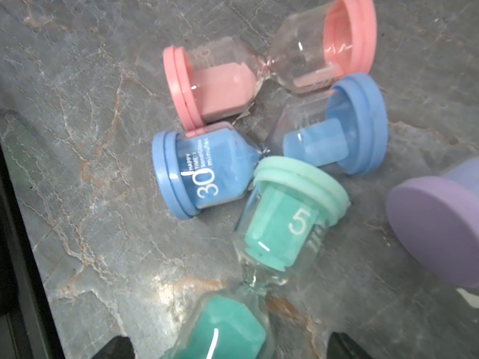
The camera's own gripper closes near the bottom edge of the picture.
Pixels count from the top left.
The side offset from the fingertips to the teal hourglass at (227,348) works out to 0.2 cm left.
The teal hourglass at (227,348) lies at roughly 9.6 cm from the camera.
